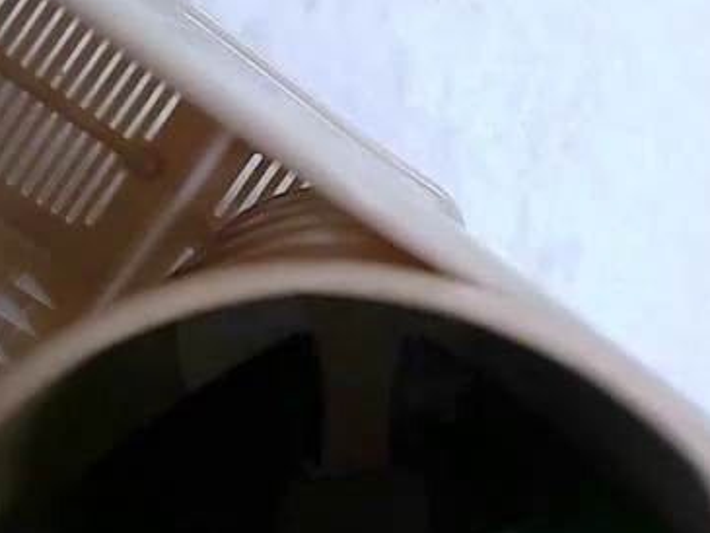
The image puts the point at <469, 72> at a depth of 0.243 metres.
A string stretched from the point at <677, 339> to the point at <380, 43> would measure 0.119 metres.
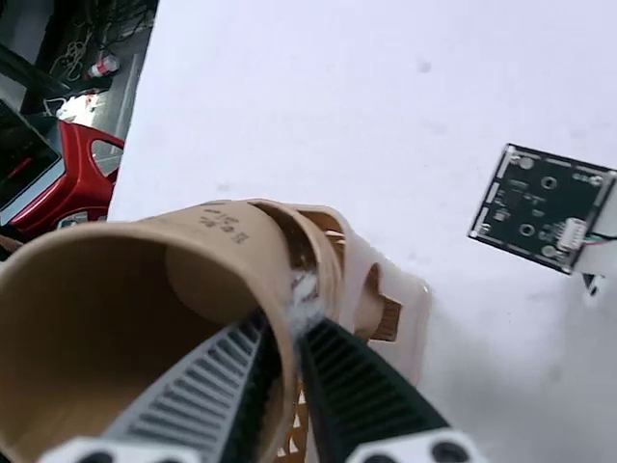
The image puts the paper cup @ <107, 319> at a depth of 0.141 metres.
A string stretched from the paper cup @ <107, 319> to the point at <576, 150> would measure 0.304 metres.
